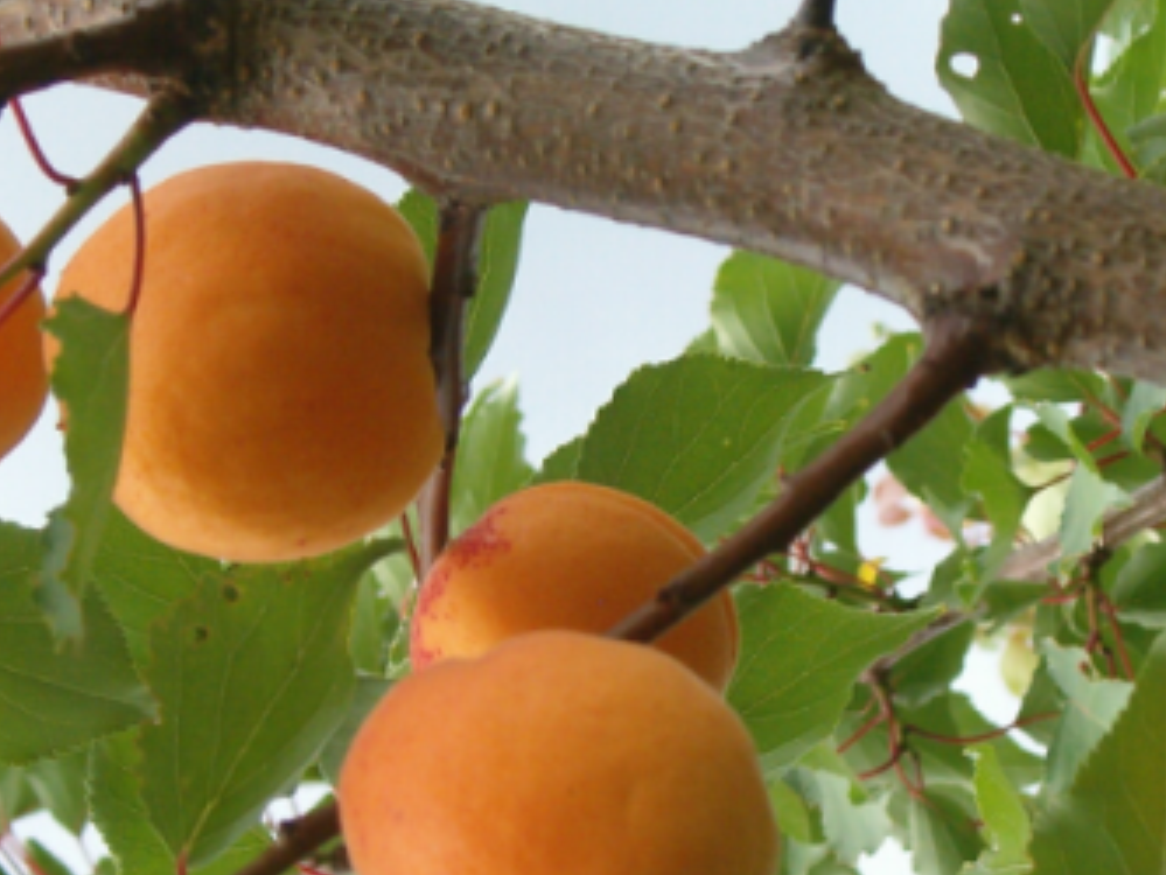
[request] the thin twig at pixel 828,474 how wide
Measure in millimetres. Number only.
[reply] 5
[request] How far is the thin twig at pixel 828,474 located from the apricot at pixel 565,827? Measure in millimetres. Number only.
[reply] 51
